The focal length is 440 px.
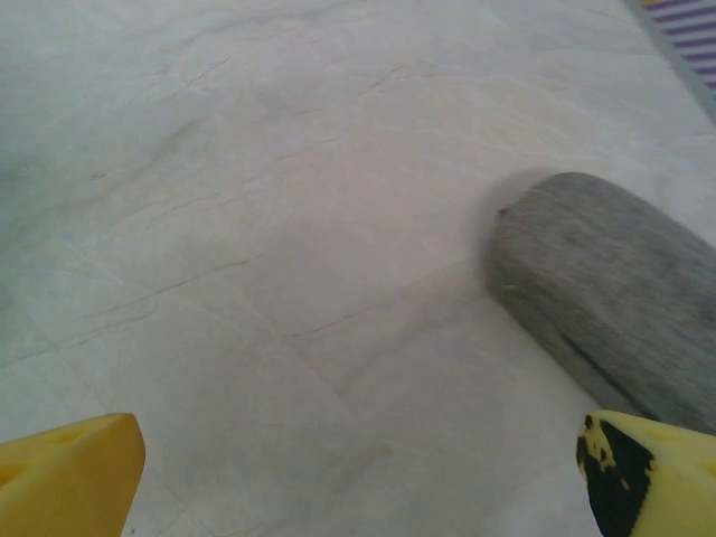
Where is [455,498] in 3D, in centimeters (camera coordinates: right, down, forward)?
(3.3, 7.2, 13.8)

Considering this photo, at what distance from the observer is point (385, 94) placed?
7.93 inches

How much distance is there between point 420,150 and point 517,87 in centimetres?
6.5

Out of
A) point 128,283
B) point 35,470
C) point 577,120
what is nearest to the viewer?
point 35,470

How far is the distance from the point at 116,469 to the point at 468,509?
104 millimetres

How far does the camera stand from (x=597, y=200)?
0.151 meters

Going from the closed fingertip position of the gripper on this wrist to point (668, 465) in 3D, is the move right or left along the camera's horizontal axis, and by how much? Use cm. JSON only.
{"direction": "right", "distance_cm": 4.8}

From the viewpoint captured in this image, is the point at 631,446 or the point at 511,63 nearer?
the point at 631,446

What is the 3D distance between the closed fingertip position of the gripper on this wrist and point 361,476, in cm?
5.4

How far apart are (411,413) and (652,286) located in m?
0.086

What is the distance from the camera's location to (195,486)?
0.134 m

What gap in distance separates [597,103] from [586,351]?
0.443 ft

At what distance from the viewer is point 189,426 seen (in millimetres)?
140

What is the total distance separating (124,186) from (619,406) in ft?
0.645

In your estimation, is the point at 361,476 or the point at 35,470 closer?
the point at 35,470

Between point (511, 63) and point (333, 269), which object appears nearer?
point (333, 269)

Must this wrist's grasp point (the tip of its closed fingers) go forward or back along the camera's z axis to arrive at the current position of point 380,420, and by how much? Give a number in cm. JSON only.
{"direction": "forward", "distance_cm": 5.3}

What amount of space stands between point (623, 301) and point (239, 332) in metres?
0.125

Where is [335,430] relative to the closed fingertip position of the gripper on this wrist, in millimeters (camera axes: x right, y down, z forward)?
(-7, 17, 50)

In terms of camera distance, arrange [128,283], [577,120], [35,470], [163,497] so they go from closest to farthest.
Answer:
[35,470]
[163,497]
[128,283]
[577,120]

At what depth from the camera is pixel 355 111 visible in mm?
196

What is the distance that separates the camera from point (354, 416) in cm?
14.5

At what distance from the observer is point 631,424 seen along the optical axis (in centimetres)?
8.1

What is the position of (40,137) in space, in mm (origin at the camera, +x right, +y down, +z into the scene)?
(-127, -54, 178)

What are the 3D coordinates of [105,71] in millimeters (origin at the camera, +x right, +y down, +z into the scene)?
(-110, -89, 194)

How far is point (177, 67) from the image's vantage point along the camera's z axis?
7.81 inches

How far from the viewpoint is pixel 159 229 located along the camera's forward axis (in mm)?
166
